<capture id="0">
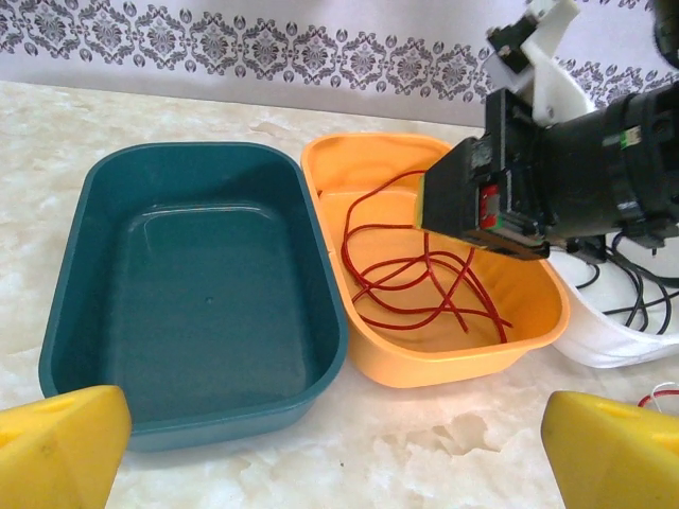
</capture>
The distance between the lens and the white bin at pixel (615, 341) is 28.8 cm.
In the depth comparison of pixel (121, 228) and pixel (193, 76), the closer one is pixel (121, 228).
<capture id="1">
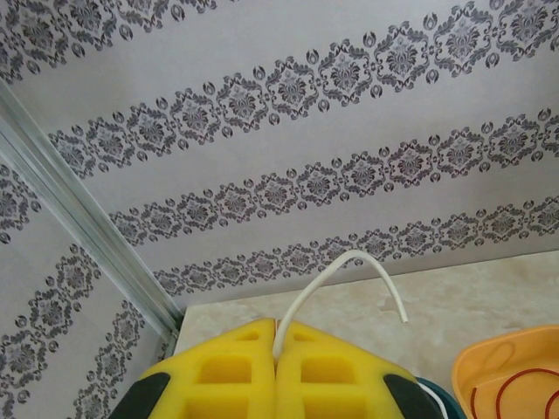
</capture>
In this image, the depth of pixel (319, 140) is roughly 42.2 cm.
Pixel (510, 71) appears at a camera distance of 36.1 cm.
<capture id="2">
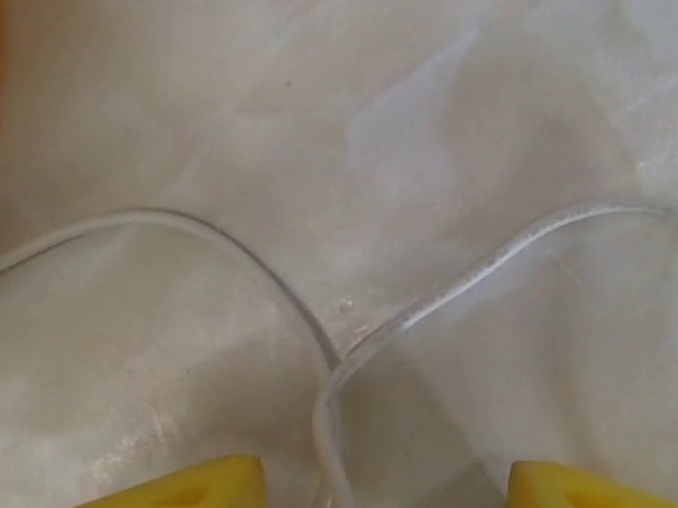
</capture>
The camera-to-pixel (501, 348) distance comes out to 9.5 cm.
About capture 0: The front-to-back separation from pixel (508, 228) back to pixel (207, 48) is 30.0 cm.
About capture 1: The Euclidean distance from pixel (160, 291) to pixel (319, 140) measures 39.2 cm.
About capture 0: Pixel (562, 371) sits 32.7 cm from the camera.
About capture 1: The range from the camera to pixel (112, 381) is 50.3 cm.
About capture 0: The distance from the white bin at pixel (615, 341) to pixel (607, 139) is 18.2 cm.
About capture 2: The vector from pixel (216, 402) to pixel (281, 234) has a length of 2.3 cm.
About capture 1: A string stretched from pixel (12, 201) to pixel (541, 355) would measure 64.4 cm.
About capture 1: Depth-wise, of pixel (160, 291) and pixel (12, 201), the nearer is pixel (12, 201).
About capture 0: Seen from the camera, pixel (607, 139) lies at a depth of 16.9 cm.
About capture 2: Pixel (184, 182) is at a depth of 9.9 cm.
